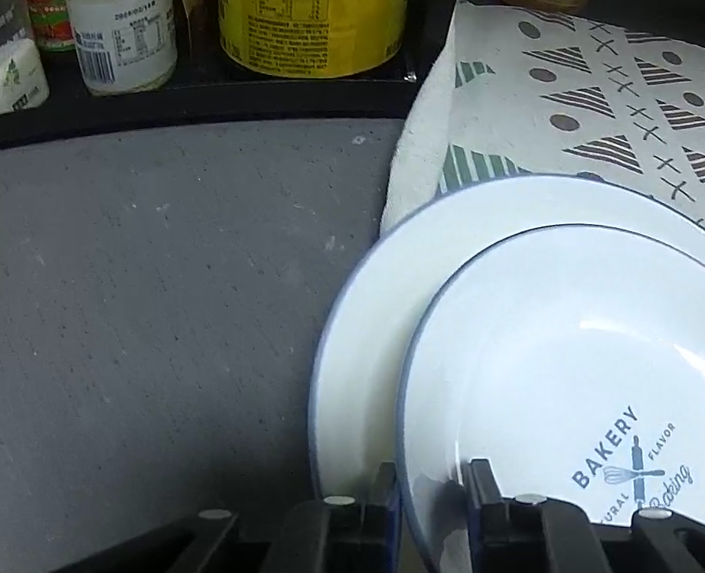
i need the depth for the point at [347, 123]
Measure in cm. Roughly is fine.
29 cm
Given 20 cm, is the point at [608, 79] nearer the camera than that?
no
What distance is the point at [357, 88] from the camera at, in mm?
274 mm
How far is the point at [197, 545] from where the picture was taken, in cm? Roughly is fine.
8 cm
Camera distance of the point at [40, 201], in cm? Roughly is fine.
25 cm
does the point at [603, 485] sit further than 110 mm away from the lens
yes
